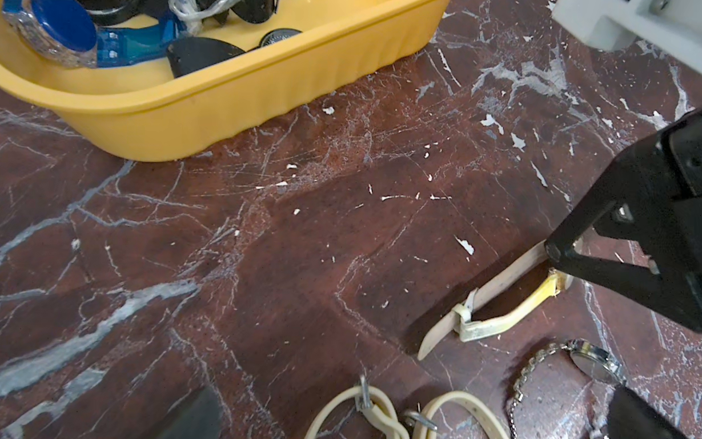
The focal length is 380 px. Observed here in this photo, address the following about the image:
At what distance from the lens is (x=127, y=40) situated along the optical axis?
23.1cm

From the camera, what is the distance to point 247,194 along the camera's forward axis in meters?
0.217

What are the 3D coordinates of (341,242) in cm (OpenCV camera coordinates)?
(-0.3, 1.1, 21.2)

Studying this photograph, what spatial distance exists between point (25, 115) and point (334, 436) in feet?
0.700

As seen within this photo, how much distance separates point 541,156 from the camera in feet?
0.793

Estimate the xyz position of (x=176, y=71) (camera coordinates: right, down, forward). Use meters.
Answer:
(-0.085, -0.070, 0.206)

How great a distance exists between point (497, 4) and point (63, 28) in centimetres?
27.8

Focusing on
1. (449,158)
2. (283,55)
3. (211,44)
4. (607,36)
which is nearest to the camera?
(607,36)

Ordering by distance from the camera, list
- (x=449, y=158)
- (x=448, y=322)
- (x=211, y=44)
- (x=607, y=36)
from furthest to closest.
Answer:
(x=449, y=158), (x=211, y=44), (x=448, y=322), (x=607, y=36)

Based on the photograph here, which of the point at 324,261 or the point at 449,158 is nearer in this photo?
the point at 324,261

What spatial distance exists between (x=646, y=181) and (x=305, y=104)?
0.606 ft

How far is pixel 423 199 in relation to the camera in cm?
22.5

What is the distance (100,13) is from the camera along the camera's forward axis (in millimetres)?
236

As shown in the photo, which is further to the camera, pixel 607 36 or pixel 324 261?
pixel 324 261

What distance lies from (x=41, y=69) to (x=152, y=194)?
7.7 cm

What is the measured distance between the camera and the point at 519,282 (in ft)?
0.693

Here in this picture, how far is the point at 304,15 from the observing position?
0.256 meters

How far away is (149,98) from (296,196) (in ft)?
0.275

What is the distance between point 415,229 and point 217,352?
0.368 ft

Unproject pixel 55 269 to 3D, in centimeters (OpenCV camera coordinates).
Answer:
(-12.9, 2.0, 19.9)

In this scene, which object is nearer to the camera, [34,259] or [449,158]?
[34,259]

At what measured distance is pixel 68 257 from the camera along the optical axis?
201 millimetres

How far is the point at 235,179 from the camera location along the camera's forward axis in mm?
219
